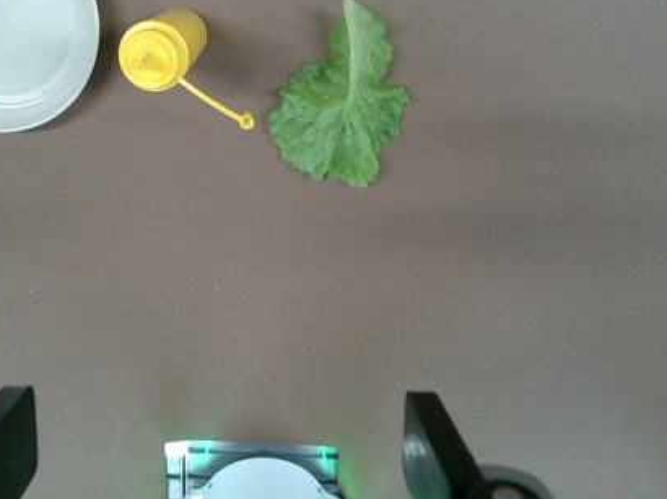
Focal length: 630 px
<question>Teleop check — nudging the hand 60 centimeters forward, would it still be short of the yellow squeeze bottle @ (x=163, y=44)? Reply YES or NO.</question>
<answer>NO</answer>
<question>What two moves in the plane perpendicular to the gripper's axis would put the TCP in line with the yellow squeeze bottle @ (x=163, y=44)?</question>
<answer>left: 5.4 centimeters; up: 11.6 centimeters</answer>
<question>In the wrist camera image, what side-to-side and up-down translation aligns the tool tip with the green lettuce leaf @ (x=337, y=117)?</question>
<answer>right: 7.7 centimeters; up: 6.5 centimeters</answer>
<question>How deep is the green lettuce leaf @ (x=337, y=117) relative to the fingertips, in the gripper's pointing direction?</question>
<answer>roughly 40.3 centimeters</answer>
